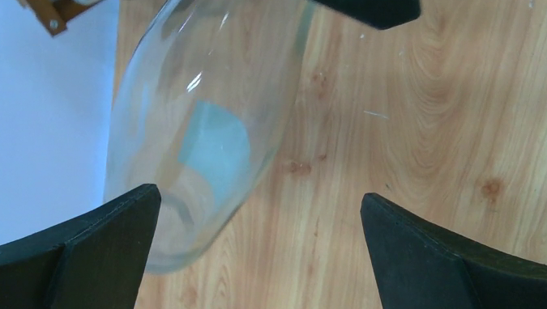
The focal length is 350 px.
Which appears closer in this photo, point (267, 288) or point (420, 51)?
point (420, 51)

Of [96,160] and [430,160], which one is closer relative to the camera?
[430,160]

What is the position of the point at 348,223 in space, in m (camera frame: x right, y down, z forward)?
(0.069, 0.064, 0.326)

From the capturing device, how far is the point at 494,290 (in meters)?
0.065

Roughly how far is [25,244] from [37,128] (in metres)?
0.580

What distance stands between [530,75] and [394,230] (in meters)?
0.197

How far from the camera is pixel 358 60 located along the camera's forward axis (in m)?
0.315

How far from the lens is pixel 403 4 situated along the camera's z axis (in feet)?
0.312

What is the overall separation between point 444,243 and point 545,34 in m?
0.218

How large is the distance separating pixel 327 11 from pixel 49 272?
322 millimetres

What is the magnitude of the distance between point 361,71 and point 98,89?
19.72 inches

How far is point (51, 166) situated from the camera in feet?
1.913

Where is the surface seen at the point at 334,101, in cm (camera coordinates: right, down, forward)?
(5.7, -5.0, 33.2)

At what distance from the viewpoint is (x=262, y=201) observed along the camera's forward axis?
15.51 inches

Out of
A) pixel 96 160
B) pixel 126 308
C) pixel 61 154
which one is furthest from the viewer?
pixel 96 160

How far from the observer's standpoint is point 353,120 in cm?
31.9

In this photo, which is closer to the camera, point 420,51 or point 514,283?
point 514,283

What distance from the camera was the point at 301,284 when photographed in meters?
0.361

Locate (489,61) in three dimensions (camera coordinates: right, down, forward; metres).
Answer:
(0.153, -0.067, 0.251)

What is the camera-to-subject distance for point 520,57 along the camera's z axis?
24.0 centimetres

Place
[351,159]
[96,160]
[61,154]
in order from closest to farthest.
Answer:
[351,159]
[61,154]
[96,160]

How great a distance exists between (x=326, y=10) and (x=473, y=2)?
0.126 m

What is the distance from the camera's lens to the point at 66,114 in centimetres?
58.6
